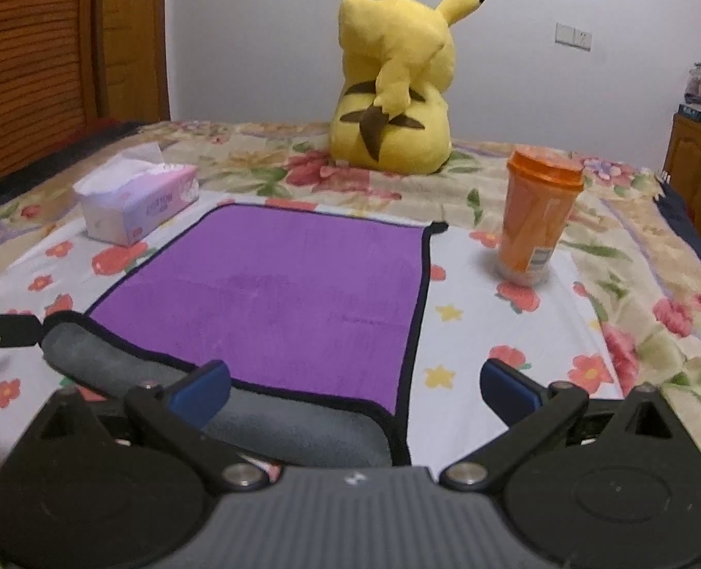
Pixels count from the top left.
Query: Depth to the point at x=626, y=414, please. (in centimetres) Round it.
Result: roughly 7 centimetres
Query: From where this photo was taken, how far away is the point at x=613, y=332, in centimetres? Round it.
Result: roughly 33 centimetres
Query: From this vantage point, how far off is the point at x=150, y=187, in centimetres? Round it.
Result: roughly 42 centimetres
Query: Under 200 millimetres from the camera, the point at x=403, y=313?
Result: no
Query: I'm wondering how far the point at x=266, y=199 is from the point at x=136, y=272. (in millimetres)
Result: roughly 224 millimetres
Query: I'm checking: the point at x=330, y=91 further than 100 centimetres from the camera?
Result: yes
